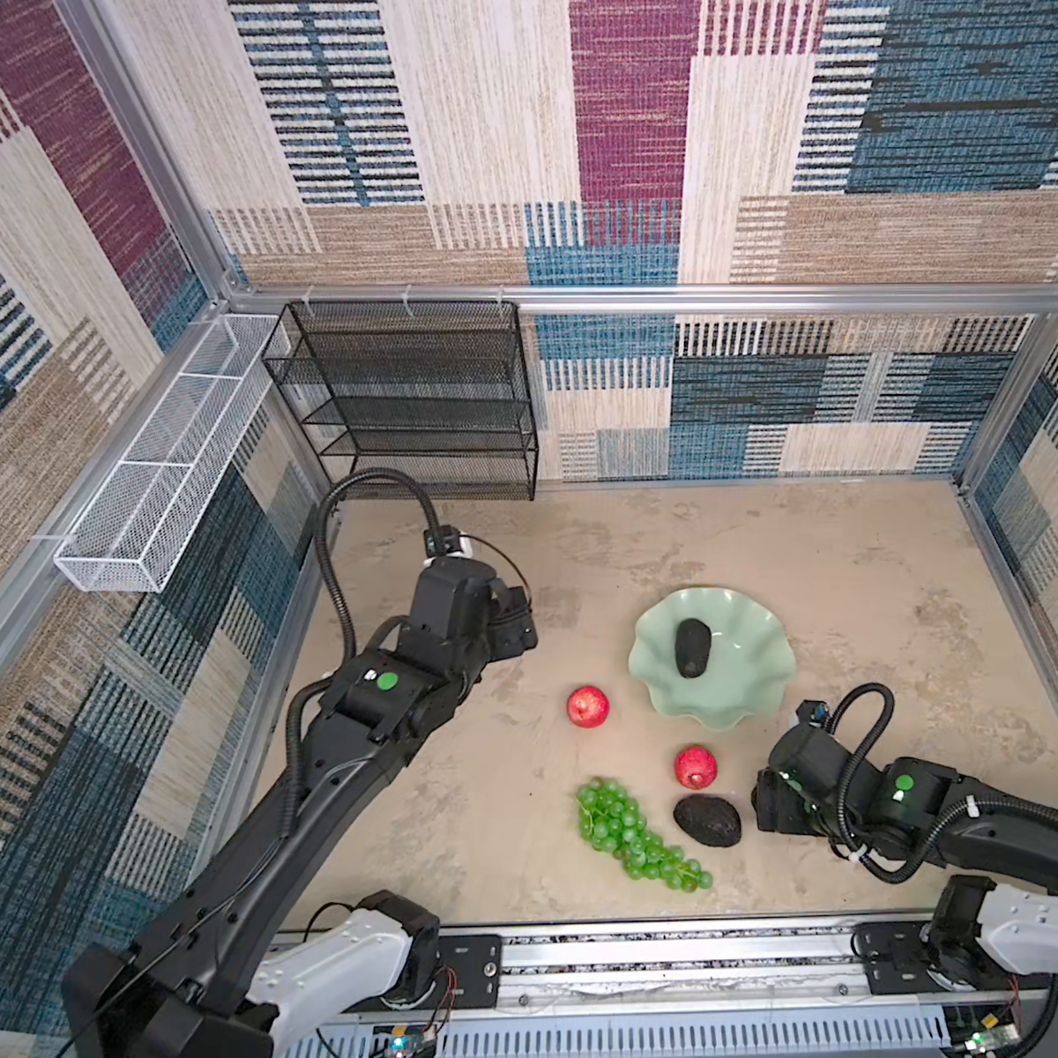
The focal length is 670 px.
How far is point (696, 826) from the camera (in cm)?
81.2
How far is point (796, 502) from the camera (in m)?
1.21
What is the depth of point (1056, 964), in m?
0.58
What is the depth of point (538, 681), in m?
0.98
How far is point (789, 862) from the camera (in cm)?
82.5
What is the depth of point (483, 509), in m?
1.21
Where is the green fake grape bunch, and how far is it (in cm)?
(611, 821), 81.3 cm
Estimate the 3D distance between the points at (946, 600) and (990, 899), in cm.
51.6
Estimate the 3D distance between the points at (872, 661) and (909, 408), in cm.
45.8
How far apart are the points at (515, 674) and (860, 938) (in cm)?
55.3
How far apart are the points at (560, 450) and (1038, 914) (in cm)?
93.3
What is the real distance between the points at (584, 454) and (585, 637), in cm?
36.5
